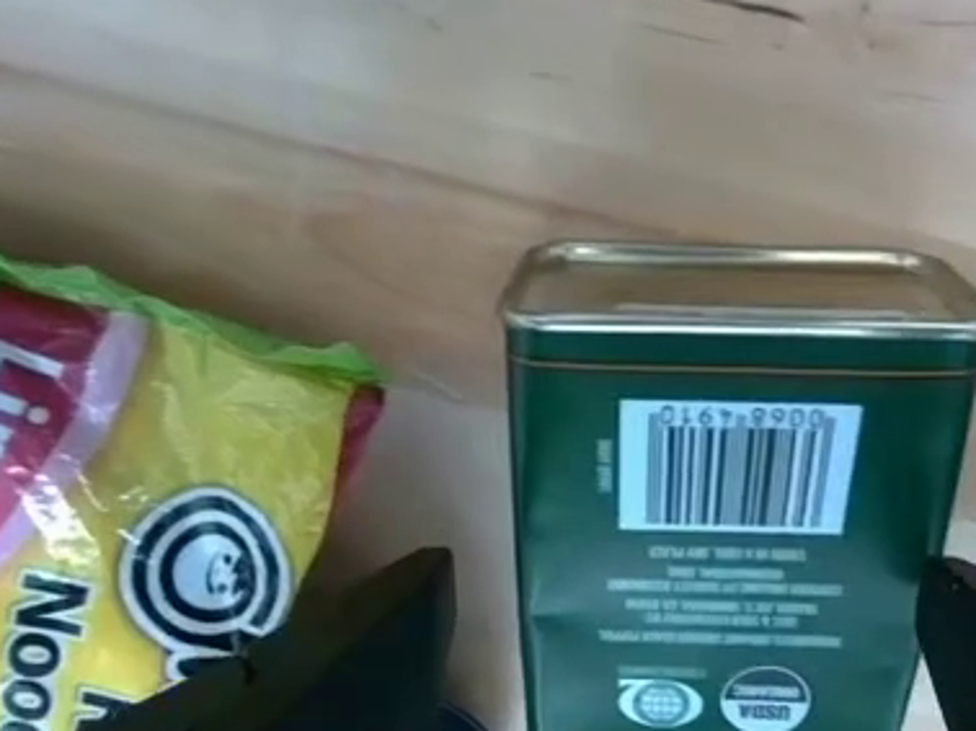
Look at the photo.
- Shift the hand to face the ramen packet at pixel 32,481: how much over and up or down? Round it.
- Left 4 in, up 0 in.
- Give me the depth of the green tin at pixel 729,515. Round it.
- Approximately 4 in.
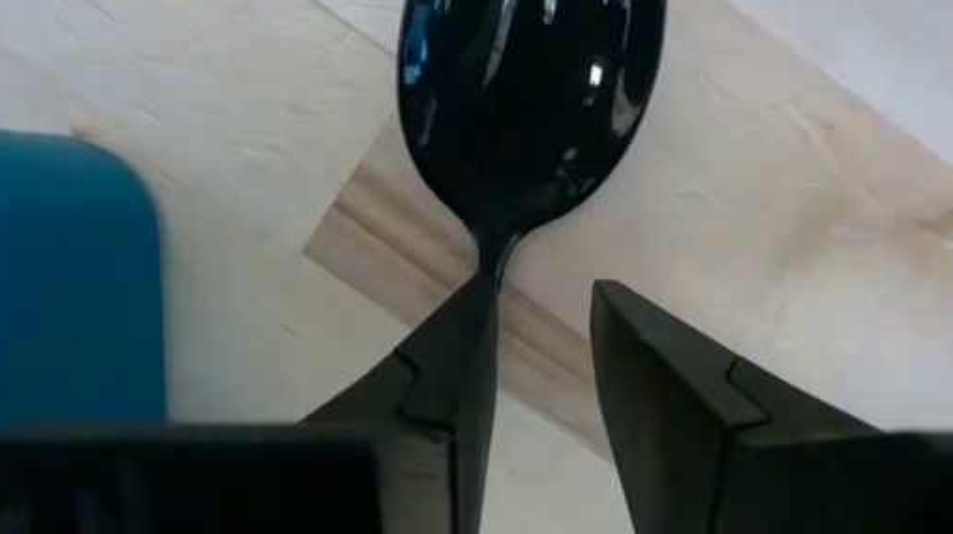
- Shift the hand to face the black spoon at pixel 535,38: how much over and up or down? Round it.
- Left 0 in, up 2 in.
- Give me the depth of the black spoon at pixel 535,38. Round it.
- Approximately 4 in.
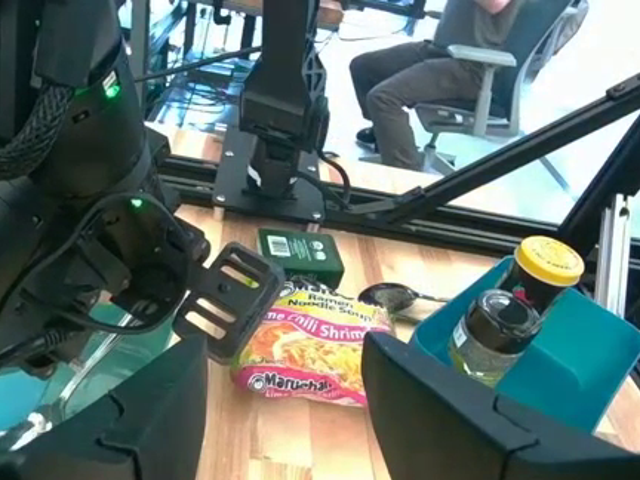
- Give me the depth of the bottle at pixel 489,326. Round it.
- Approximately 13 in.
